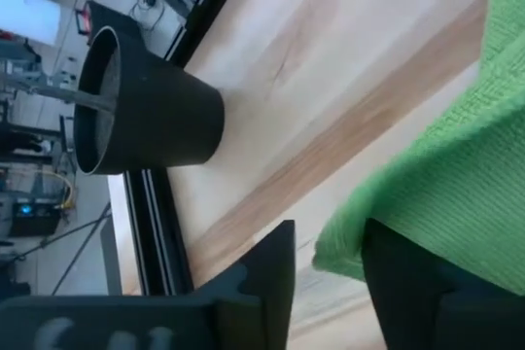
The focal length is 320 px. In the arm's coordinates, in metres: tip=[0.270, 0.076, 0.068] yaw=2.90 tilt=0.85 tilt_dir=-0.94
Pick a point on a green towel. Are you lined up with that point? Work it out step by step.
Green towel: pixel (489, 192)
Where the gripper would land if lowered straight down: (415, 230)
Error right in the picture ~ 0.040 m
Error up in the picture ~ 0.016 m
Picture right, in the arm's axes = (cos(yaw), sin(yaw)) = (cos(2.90), sin(2.90)) = (-0.971, 0.239)
Picture up, in the arm's axes = (-sin(yaw), cos(yaw)) = (-0.239, -0.971)
Move = error right * picture right + error up * picture up = 0.040 * (-0.971, 0.239) + 0.016 * (-0.239, -0.971) = (-0.043, -0.006) m
New position = tip + move = (0.270, 0.076) + (-0.043, -0.006) = (0.227, 0.070) m
Distance to move = sqrt((-0.043)**2 + (-0.006)**2) = 0.043 m
Lined up (within 0.02 m)? 0.043 >= 0.02, so no
